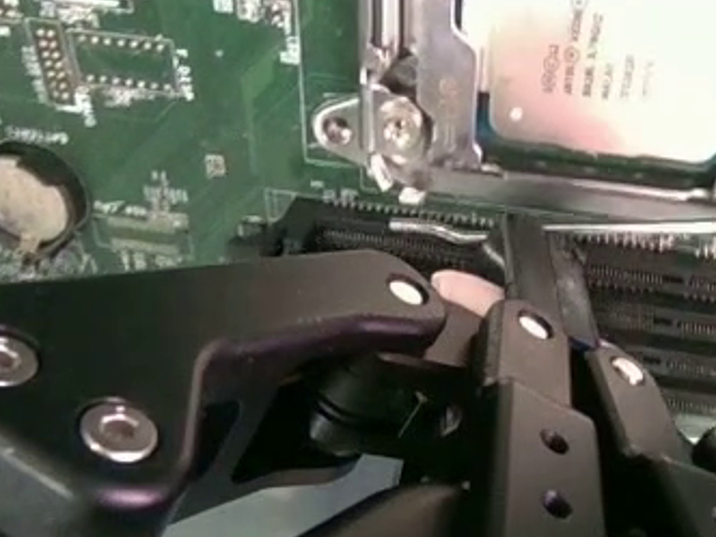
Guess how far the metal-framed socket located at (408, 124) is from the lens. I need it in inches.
roughly 5.9 in
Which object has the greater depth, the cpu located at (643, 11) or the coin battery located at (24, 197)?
the coin battery
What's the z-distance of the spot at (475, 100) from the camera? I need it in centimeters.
roughly 14.3 cm
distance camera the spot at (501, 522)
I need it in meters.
roughly 0.074 m
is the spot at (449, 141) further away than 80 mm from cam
yes
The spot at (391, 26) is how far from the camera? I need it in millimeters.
roughly 141 mm
